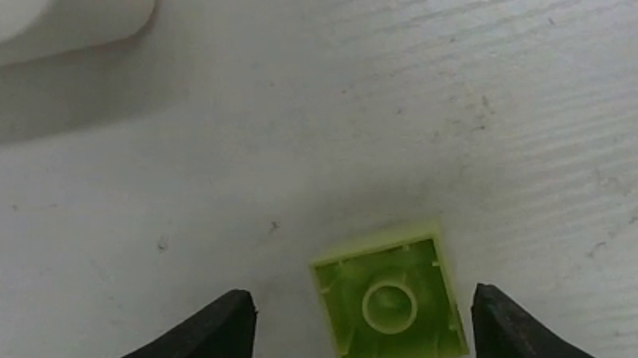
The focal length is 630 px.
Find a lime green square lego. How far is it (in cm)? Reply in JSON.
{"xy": [383, 285], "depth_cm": 14.7}
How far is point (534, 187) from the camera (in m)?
0.16
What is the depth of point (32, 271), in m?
0.18
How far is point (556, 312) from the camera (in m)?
0.17
